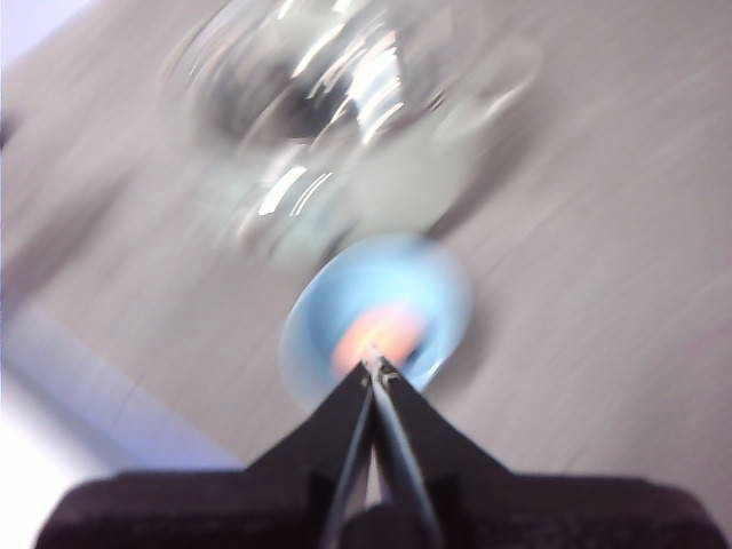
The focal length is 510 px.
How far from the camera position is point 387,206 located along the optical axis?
1.270 feet

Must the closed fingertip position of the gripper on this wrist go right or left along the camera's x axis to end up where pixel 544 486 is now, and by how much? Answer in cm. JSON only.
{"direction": "right", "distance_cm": 1.9}

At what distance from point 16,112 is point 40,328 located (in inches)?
15.03

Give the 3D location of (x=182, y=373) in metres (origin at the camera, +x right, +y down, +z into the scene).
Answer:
(-0.161, 0.084, 0.431)

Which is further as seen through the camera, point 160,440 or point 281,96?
point 281,96

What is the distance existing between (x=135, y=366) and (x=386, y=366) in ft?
1.229

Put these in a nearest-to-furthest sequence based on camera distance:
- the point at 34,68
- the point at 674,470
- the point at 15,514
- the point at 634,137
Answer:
the point at 674,470
the point at 15,514
the point at 634,137
the point at 34,68

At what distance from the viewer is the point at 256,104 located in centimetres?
47.8

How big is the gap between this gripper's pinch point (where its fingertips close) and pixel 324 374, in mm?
256

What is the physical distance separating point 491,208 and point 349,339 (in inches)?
7.31

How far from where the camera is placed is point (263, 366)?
423mm

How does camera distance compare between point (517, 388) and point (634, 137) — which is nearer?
point (517, 388)

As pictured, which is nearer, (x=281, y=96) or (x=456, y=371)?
(x=456, y=371)

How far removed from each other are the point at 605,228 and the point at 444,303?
0.554 feet

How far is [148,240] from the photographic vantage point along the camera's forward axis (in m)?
0.523

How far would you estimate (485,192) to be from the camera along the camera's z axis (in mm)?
484

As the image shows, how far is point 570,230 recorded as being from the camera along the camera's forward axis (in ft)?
1.458

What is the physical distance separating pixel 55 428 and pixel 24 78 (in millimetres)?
568

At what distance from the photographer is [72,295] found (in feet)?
1.638

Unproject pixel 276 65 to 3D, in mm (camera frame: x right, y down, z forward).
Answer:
(-92, -193, 481)

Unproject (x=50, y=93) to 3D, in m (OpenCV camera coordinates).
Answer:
(-0.442, -0.246, 0.705)

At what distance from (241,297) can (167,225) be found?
0.438 feet

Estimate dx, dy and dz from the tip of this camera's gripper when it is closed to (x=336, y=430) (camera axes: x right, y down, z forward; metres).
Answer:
(-0.007, 0.002, -0.042)

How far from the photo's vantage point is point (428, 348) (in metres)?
0.389

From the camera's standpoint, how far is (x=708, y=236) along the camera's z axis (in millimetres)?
418

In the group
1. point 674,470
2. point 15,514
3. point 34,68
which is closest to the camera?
point 674,470

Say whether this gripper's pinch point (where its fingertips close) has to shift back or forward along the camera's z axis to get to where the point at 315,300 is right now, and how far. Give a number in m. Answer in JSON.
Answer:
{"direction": "forward", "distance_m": 0.256}
